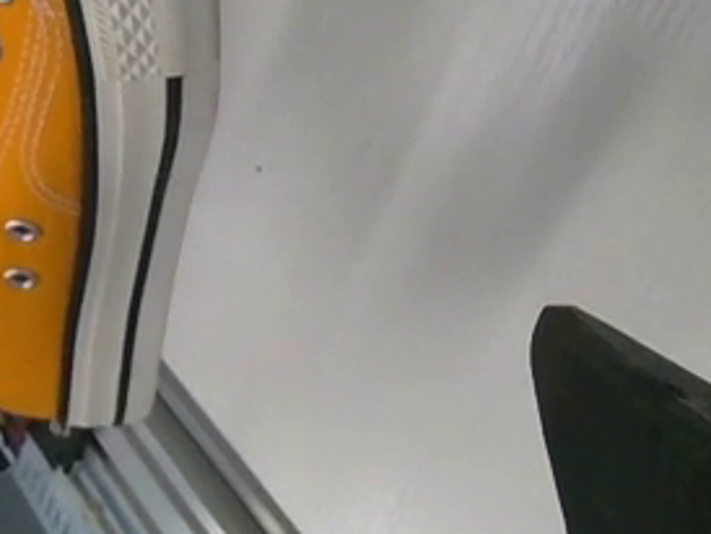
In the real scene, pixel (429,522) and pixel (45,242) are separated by 9.5 inches, point to point.
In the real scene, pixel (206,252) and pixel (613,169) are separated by 9.1 inches, point to point.
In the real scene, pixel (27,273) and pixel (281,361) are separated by 9.6 inches, point to point.
